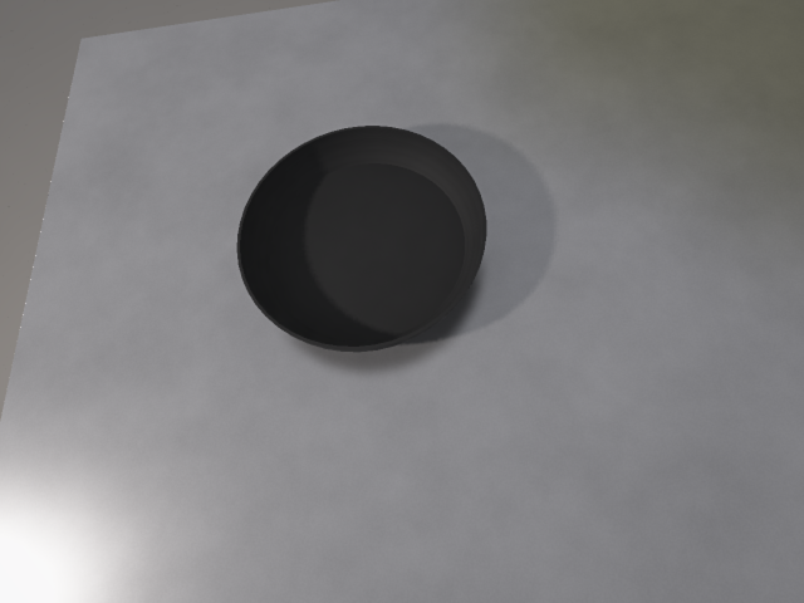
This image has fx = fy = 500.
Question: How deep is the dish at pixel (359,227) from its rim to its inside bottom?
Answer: 2.0 cm

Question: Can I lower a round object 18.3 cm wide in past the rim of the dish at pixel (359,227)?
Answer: nope

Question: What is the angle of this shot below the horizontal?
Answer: 68°

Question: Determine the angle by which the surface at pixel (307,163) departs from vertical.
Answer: 24°

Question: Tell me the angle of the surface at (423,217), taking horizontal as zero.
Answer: 0°

